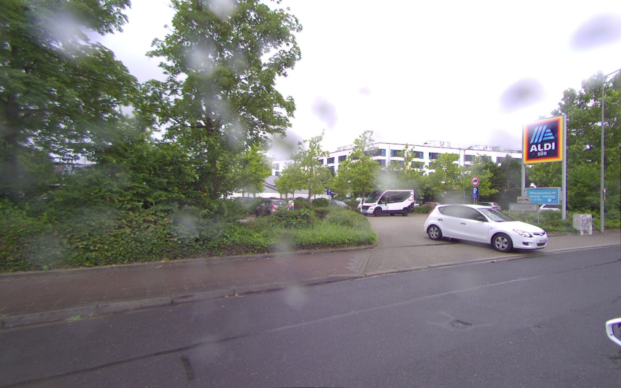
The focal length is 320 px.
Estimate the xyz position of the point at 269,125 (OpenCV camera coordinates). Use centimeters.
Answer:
(-147, -231, 1076)

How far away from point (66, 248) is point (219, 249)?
9.94 ft

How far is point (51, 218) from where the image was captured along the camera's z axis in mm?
6465

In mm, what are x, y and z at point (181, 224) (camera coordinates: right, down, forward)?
(-3086, 641, 7498)

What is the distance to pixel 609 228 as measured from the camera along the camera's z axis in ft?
59.3

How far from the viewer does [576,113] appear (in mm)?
25333

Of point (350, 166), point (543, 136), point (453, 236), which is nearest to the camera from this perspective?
point (453, 236)

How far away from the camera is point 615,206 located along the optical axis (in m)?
23.0

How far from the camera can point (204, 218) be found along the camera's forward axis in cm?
812

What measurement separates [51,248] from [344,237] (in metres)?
7.07

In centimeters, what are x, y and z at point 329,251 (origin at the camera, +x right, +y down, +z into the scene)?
(46, 152, 919)

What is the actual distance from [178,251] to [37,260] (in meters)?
2.54

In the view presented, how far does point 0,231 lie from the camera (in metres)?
5.86

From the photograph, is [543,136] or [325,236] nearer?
[325,236]

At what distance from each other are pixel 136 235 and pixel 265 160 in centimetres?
2435

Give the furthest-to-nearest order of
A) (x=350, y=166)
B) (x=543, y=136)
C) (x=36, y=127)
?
(x=350, y=166) > (x=543, y=136) > (x=36, y=127)

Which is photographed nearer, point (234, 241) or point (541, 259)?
point (234, 241)

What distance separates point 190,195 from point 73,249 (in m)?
3.20

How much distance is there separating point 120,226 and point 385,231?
1001 centimetres

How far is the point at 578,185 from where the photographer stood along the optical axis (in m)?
21.9

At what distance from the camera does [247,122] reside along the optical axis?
33.6 ft

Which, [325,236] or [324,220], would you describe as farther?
[324,220]

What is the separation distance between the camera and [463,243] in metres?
11.5
